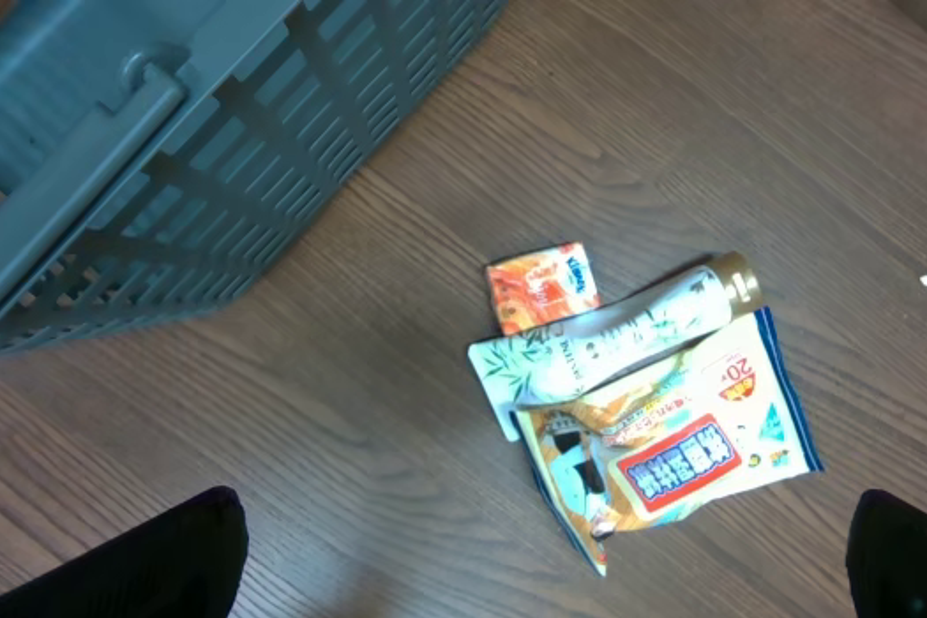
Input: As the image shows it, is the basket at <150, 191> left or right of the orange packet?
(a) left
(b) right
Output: (a)
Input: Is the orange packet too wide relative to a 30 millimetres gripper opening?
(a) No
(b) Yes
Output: (b)
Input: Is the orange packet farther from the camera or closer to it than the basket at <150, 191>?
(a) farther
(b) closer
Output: (a)
